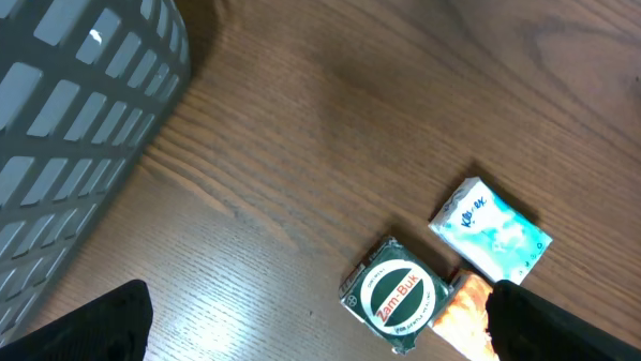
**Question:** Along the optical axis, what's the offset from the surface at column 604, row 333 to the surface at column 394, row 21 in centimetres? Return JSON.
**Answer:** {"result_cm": 22.7}

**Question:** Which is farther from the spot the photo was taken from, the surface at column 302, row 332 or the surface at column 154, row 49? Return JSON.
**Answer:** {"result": "surface at column 302, row 332"}

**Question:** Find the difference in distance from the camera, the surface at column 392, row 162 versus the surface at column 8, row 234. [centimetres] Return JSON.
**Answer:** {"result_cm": 12.2}

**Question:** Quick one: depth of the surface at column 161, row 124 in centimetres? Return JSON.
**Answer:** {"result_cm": 28.2}

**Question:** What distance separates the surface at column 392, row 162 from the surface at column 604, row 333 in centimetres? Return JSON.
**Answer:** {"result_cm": 22.9}

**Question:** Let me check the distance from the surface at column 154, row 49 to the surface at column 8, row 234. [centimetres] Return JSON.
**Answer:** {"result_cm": 12.0}

